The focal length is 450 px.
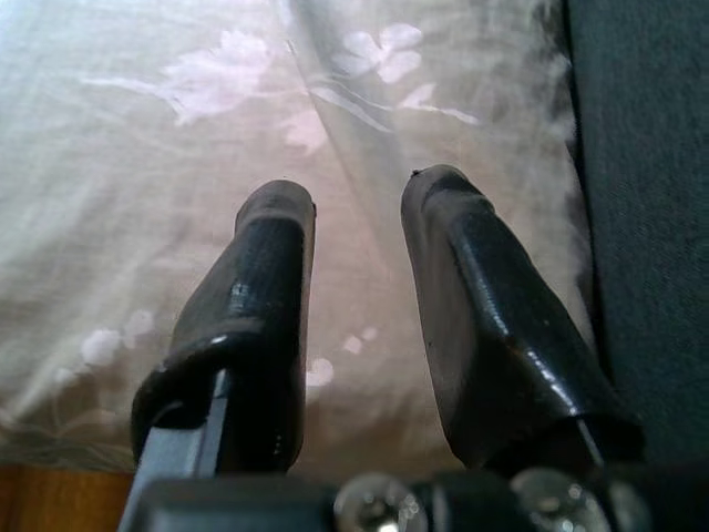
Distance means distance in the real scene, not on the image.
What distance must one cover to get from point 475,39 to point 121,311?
0.23 meters

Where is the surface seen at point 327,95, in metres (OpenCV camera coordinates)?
(-0.012, -0.084, 0.224)

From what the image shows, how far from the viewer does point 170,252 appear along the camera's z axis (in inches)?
8.04

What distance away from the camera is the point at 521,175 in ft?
0.72

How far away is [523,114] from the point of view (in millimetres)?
231

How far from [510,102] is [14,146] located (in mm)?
248

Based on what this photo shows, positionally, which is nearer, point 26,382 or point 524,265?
point 524,265

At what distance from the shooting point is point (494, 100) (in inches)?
9.04

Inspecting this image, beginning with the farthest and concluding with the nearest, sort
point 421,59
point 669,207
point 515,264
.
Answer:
point 421,59 → point 669,207 → point 515,264

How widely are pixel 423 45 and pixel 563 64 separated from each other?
3.27 inches

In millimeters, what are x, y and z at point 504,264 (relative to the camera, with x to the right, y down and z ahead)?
(22, 0, 63)

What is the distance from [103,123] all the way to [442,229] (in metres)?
0.21

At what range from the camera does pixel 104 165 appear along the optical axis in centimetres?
21.8

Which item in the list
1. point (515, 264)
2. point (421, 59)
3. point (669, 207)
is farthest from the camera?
point (421, 59)

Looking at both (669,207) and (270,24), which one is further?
(270,24)

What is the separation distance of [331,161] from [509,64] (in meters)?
0.11

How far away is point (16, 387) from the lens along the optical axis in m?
0.20

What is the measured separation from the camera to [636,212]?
0.19 m

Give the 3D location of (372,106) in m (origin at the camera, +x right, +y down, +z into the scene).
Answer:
(0.010, -0.078, 0.224)

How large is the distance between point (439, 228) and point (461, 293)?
0.01 m

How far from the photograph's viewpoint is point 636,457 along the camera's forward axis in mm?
65

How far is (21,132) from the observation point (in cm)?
21.7
